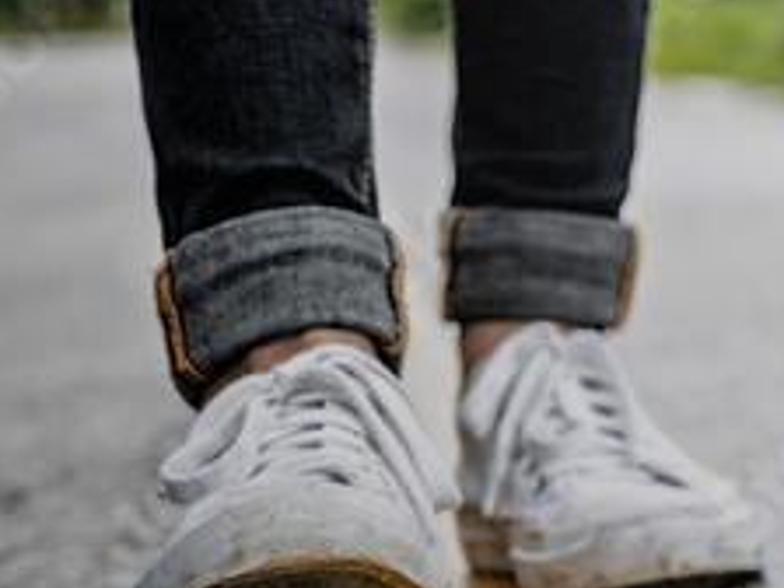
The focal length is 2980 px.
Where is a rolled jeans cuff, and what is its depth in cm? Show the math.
Location: (278, 288)
Edge pixels: (159, 313), (404, 260)
Span in the image = √((404 - 159)² + (313 - 260)²) = 251 px
Real span ≈ 8.1 cm
Distance from the camera = focal length × real span / span in the image = 2980 × 8.1 / 251 = 96.2 cm
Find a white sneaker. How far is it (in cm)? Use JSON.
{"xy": [295, 533], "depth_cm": 89.3}
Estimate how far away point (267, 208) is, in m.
0.965
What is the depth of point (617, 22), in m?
1.100
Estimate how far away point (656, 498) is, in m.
1.063
